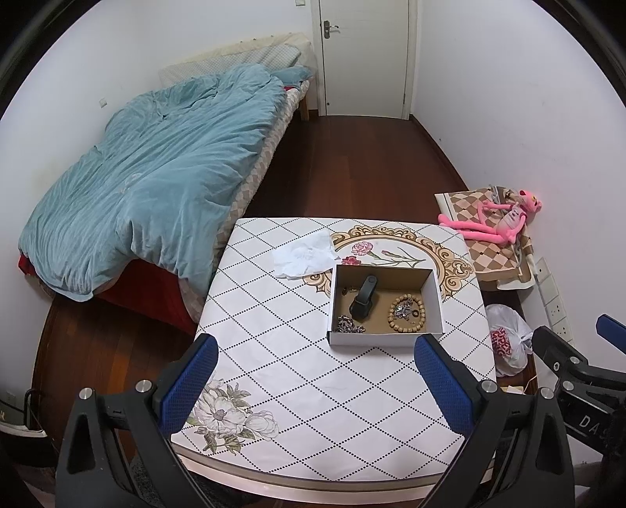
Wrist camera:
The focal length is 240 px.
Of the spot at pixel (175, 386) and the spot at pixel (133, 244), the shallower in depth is the spot at pixel (175, 386).
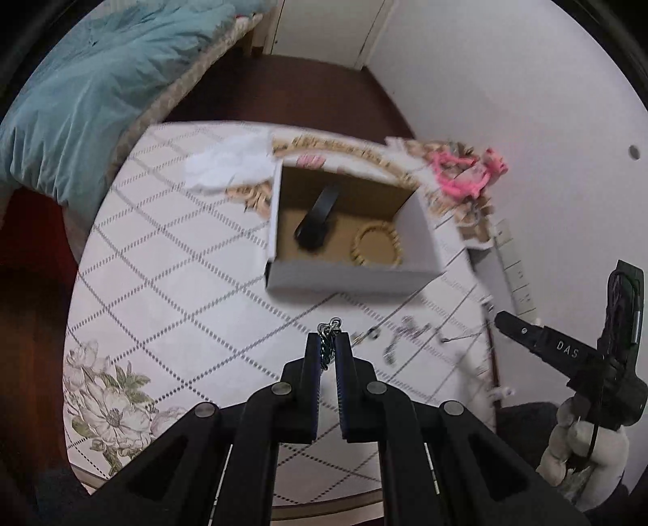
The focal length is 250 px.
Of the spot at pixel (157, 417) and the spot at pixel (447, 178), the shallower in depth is the spot at pixel (157, 417).
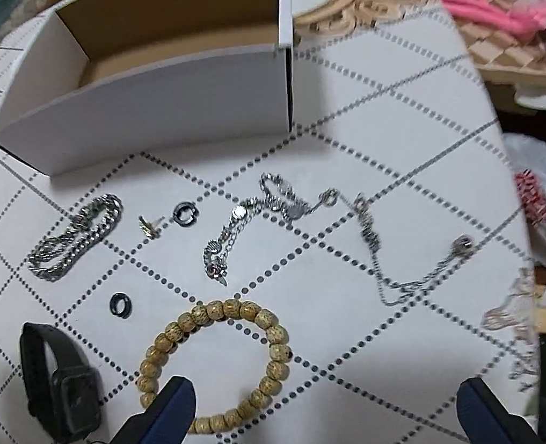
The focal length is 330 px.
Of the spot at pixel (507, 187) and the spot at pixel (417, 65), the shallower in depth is the spot at pixel (507, 187).
